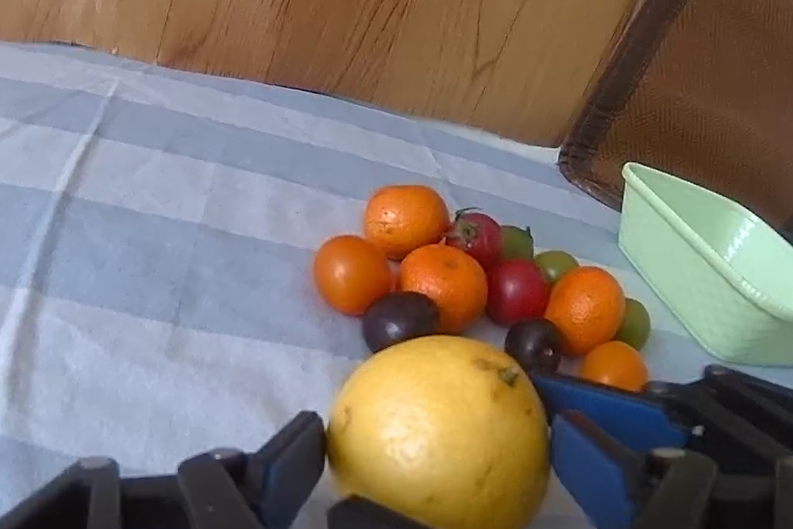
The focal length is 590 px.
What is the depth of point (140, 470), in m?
0.144
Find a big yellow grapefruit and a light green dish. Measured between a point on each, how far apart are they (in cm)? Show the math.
Big yellow grapefruit: at (438, 426), depth ≈ 13.0 cm
Light green dish: at (738, 287), depth ≈ 29.6 cm
Difference in the image plane ≈ 16.4 cm
Depth difference = 29.6 - 13.0 = 16.6 cm
Straight-line distance = sqrt(difference in the image plane^2 + depth difference^2) = sqrt(16.4^2 + 16.6^2) = 23.3 cm
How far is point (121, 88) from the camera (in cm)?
31.9
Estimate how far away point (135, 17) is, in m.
0.367
